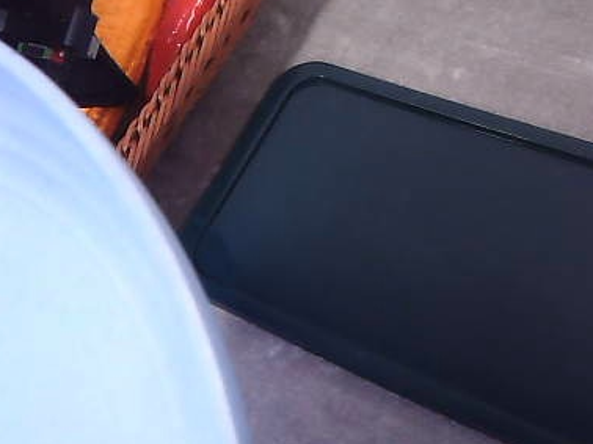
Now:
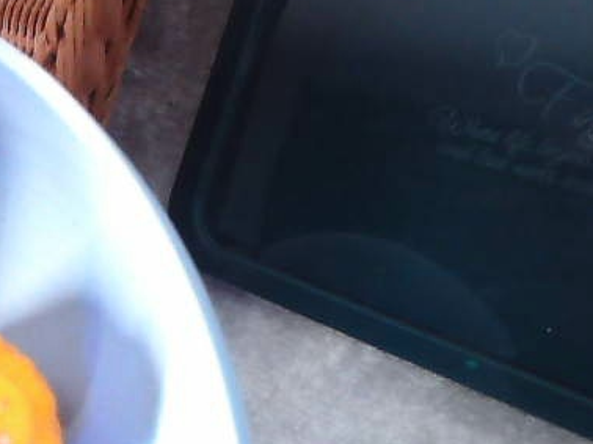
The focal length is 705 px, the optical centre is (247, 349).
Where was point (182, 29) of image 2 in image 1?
[197, 151]
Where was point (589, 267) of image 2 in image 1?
[427, 310]
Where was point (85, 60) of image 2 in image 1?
[152, 143]
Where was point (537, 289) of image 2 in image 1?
[399, 319]
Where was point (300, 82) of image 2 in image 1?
[272, 192]
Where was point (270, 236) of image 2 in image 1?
[240, 275]
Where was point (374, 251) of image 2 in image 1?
[306, 290]
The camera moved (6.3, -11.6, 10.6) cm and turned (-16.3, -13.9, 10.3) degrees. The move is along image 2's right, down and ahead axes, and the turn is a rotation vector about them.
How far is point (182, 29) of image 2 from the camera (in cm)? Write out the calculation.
Match in image 1: (197, 151)
Lens distortion: small
Without the rotation = (197, 151) rotated by (16.3, 13.9, -10.3) degrees = (315, -95)
Shift in x = 315 − 182 = 133 px
Pixels from centre = 315 − 247 = 68 px
Depth = (focal length × move right − pixels from centre × move ahead) ÷ shift = (705 × 6.3 − 68 × 10.6) ÷ 133 = (4441.5 − 720.8) ÷ 133 = 3720.7 ÷ 133 = 28.0 cm
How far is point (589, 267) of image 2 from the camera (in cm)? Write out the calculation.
Match in image 1: (427, 310)
Lens distortion: small
Without the rotation = (427, 310) rotated by (16.3, 13.9, -10.3) degrees = (614, 29)
Shift in y = 29 − 267 = -238 px
Pixels from centre = 29 − 349 = -320 px
Depth = (focal length × move down − pixels from centre × move ahead) ÷ shift = (705 × (-11.6) − (-320) × 10.6) ÷ (-238) = (-8178 − (-3392)) ÷ (-238) = -4786 ÷ (-238) = 20.1 cm
